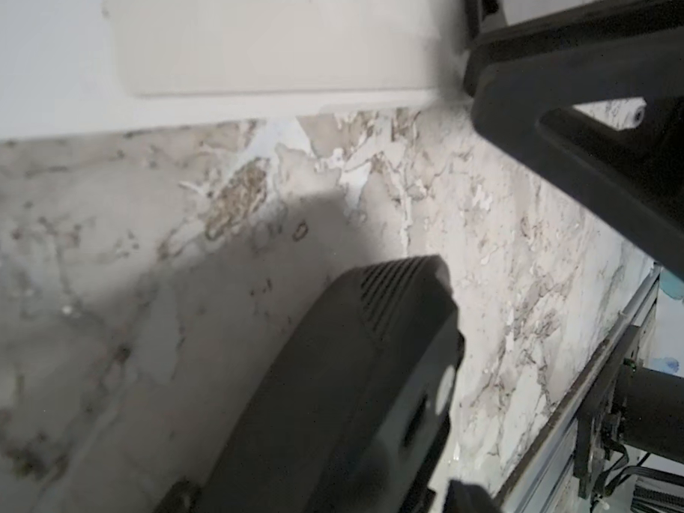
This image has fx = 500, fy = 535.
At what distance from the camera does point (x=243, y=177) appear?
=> approx. 9.8 centimetres
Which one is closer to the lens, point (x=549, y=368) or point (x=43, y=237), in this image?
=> point (x=43, y=237)
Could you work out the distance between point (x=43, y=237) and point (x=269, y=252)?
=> approx. 4.6 centimetres
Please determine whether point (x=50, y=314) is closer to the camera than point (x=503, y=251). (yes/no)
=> yes
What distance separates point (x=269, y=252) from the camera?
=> approx. 10.7 centimetres
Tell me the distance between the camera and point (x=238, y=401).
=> approx. 10.7 centimetres
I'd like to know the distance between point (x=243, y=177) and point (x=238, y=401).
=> approx. 4.4 centimetres
